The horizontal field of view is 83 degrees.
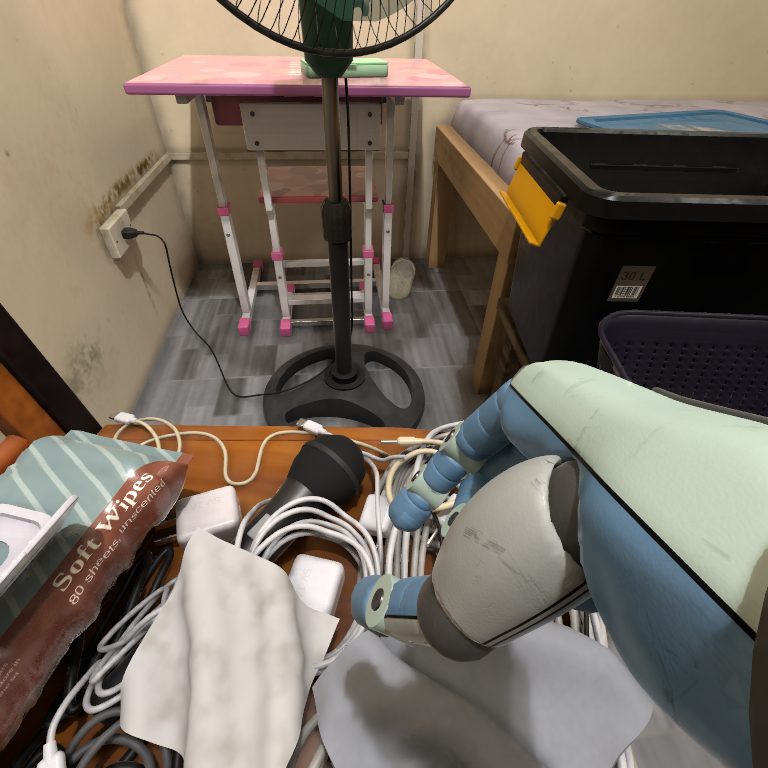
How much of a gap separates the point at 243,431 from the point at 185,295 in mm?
1190

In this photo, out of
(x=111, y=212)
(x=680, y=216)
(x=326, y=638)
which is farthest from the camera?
(x=111, y=212)

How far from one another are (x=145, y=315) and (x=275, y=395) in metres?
0.423

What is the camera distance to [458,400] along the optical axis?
3.522 feet

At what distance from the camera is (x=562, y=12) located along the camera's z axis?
119.5cm

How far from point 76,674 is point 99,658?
0.016 metres

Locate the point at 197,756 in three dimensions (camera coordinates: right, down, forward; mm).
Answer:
(-84, 167, 193)

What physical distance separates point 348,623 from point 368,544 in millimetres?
54

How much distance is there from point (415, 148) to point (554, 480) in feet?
4.956

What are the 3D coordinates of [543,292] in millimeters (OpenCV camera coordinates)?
(235, -135, 634)

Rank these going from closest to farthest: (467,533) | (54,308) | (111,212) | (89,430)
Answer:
(467,533) → (89,430) → (54,308) → (111,212)

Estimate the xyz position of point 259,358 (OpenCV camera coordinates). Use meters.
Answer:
(-0.340, -0.070, 1.177)

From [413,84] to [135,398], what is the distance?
36.16 inches

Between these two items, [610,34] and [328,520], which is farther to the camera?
[610,34]

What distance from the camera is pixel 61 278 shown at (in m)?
0.780

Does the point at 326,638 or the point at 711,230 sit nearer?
the point at 326,638

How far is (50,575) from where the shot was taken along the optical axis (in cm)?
21.6

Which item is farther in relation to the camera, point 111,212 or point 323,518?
point 111,212

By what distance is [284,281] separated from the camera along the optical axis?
1201 millimetres

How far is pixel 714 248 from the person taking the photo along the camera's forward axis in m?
0.496

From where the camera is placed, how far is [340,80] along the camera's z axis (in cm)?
84.6

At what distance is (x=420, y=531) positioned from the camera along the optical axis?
1.005 feet

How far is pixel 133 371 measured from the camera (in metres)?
1.031
